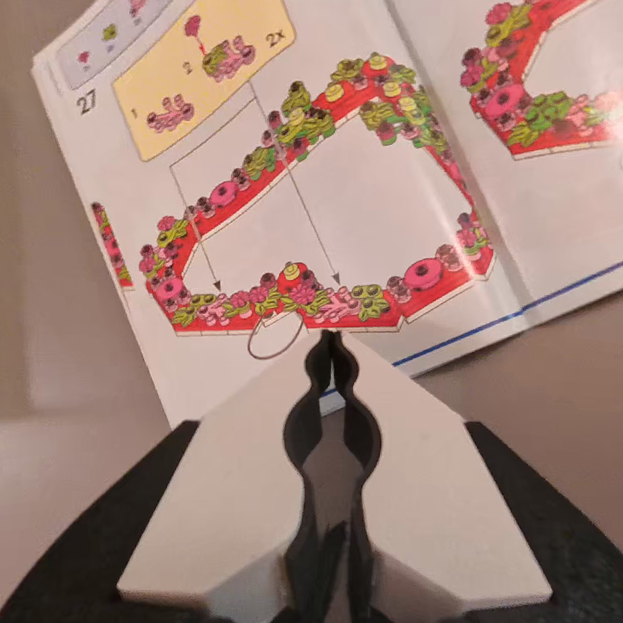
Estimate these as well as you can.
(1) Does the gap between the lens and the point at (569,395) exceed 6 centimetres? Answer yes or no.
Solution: yes
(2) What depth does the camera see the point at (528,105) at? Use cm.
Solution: 14.5 centimetres
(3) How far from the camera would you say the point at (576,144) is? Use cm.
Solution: 13.9 centimetres
